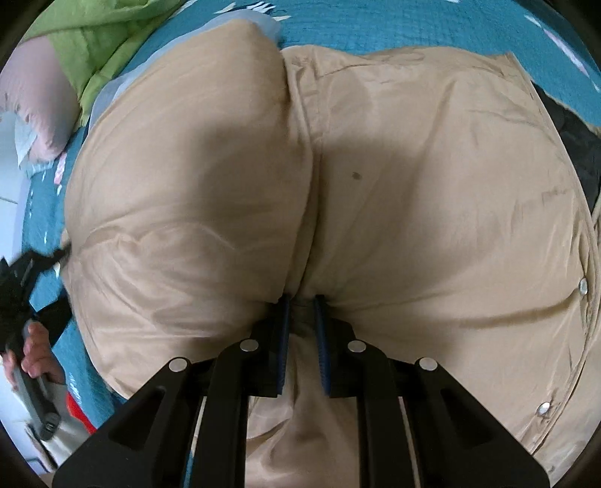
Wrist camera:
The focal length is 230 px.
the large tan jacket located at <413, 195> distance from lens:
9.1 centimeters
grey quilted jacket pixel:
No grey quilted jacket in view
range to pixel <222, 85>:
8.6 centimeters
